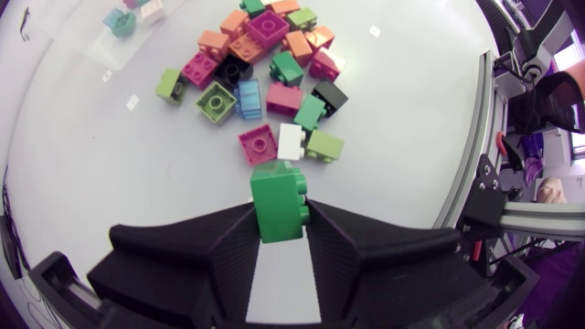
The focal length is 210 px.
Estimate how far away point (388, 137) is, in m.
0.23
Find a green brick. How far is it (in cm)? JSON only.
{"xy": [278, 206], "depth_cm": 8.9}
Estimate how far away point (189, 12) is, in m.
0.23
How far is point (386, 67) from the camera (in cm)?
23.6
